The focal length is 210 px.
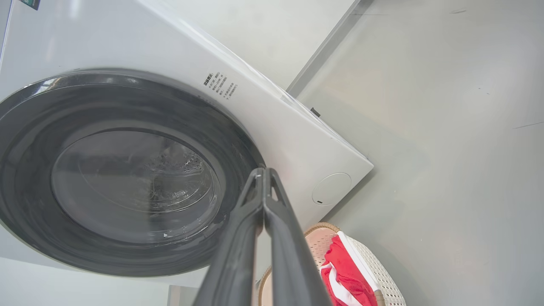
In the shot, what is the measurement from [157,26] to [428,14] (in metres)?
0.83

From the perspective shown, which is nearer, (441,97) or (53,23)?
(53,23)

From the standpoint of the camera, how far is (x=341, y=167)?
20.66 inches

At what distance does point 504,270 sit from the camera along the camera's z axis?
316mm

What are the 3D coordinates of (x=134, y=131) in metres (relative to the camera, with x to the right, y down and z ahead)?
(-0.235, -0.065, 0.352)

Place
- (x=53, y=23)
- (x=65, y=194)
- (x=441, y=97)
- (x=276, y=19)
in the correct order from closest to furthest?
(x=53, y=23), (x=65, y=194), (x=441, y=97), (x=276, y=19)

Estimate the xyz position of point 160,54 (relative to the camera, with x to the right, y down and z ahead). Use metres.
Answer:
(-0.166, -0.170, 0.305)

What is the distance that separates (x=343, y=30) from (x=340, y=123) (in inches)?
20.19

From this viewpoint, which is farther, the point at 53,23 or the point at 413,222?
the point at 413,222

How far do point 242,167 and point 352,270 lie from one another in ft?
0.97

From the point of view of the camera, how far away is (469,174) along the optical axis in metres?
0.41

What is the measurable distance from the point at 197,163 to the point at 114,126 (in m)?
0.15

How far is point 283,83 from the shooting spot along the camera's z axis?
1.00 meters

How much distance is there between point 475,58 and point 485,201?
366 mm

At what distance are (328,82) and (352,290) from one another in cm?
85.4

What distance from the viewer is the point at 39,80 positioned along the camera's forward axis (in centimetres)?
28.1

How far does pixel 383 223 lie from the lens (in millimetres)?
512

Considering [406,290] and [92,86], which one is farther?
[406,290]

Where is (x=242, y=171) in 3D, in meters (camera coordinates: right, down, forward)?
(-0.060, 0.004, 0.421)

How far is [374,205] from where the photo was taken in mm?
549

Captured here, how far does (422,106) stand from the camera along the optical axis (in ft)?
1.82

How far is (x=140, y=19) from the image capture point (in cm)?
27.7

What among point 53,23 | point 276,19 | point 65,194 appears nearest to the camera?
point 53,23
